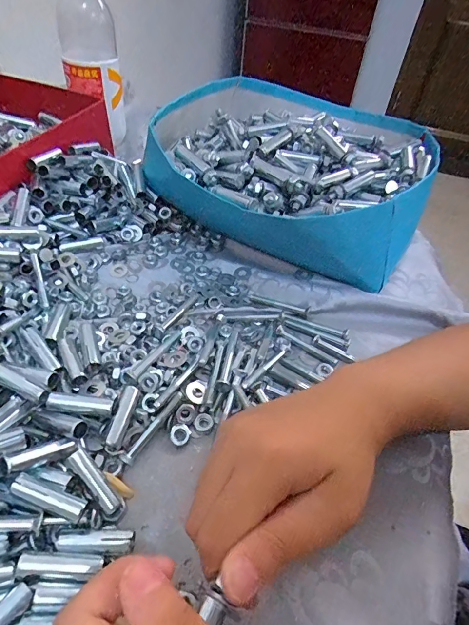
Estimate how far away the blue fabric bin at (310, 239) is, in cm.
43.1
